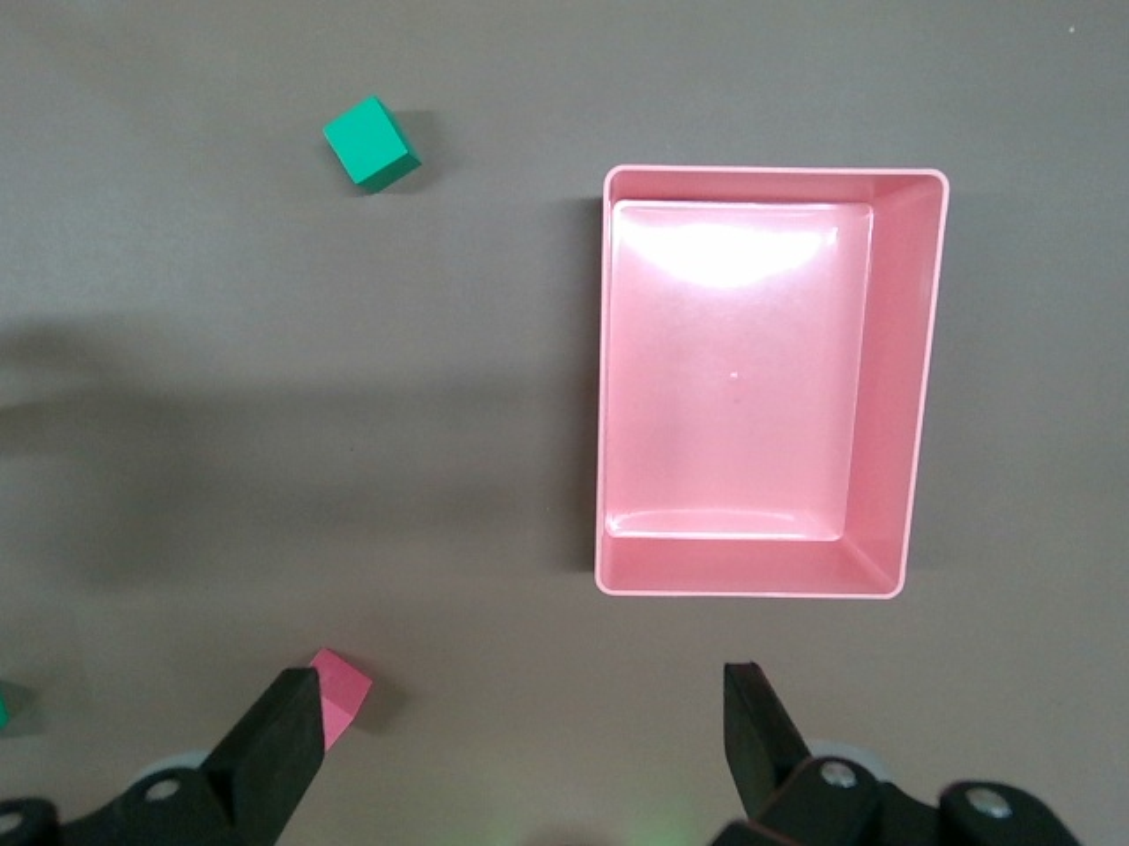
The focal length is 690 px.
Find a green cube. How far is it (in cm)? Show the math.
Pixel: (374, 150)
Edge pixels: (343, 163), (400, 128)
Apparent span = √((400 − 343)² + (163 − 128)²) = 67 px
Physical span ≈ 5.2 cm
Depth = focal length × physical span ÷ apparent span = 690 × 5.2 ÷ 67 = 53.6 cm
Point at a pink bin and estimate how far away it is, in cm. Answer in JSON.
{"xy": [770, 295], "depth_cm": 58.1}
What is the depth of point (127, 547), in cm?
64.4
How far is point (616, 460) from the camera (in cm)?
61.6
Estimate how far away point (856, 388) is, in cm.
59.5
